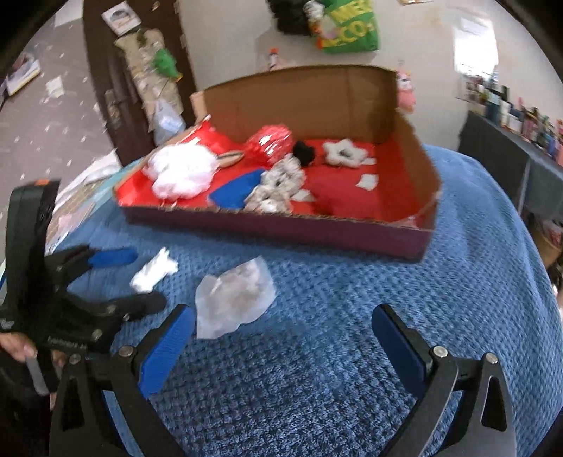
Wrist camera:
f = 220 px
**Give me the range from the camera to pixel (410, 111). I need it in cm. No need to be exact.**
84 centimeters

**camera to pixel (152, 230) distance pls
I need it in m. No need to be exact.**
0.23 meters

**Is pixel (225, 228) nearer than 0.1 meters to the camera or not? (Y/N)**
N

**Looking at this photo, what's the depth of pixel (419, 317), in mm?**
116 millimeters

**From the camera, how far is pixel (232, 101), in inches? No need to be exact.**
13 inches

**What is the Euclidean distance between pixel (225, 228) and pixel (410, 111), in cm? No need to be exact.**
121 centimeters

